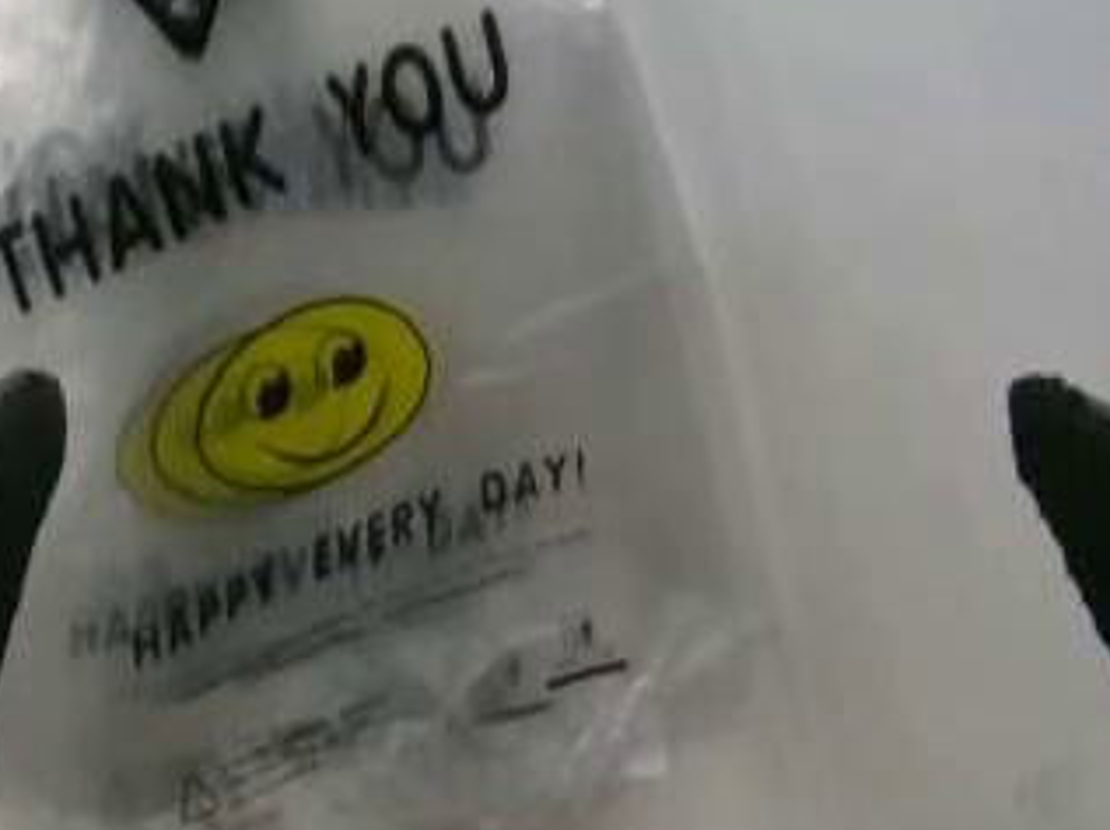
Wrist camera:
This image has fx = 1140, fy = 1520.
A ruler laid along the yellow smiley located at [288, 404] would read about 13.9 centimetres.
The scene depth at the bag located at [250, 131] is 48.6 centimetres.
